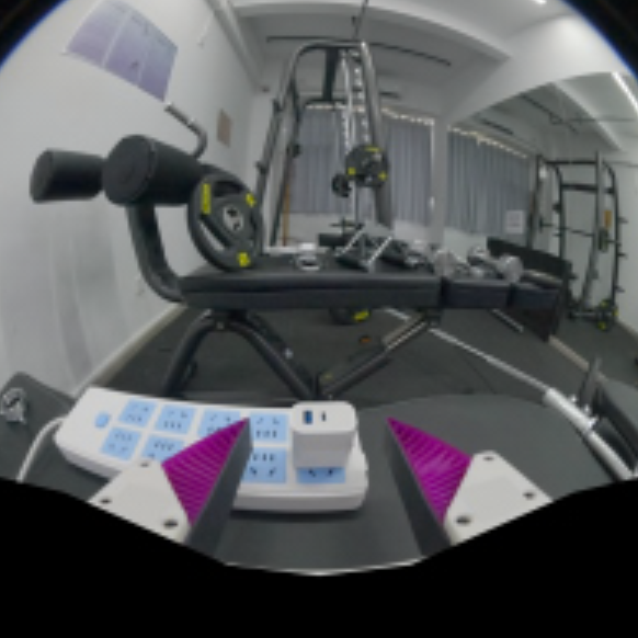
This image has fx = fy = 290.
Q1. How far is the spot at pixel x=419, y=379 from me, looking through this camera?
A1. 133.8 centimeters, roughly.

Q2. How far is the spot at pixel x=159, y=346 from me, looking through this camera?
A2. 143.9 centimeters, roughly.

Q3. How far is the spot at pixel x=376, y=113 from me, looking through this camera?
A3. 165.4 centimeters, roughly.

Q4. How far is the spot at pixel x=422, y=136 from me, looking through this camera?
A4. 370.3 centimeters, roughly.

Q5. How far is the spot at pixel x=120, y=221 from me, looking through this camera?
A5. 109.4 centimeters, roughly.

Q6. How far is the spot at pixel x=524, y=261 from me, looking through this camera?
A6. 207.6 centimeters, roughly.

